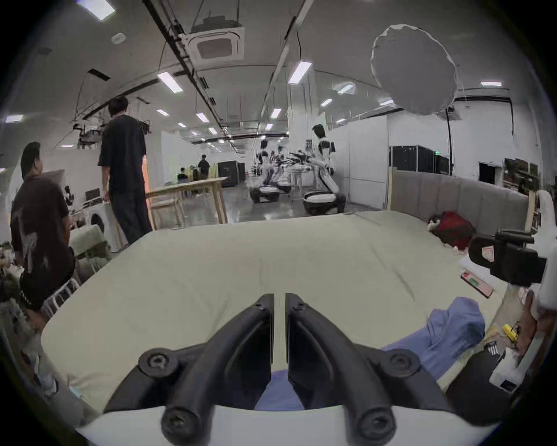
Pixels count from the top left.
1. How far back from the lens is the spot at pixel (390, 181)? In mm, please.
~1168 mm
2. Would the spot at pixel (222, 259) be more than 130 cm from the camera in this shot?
No
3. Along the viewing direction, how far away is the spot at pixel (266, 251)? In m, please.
~0.696 m
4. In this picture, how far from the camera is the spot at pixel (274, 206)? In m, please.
~3.557 m
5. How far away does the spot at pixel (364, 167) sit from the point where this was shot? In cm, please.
~277.3 cm
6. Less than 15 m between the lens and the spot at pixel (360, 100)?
Yes
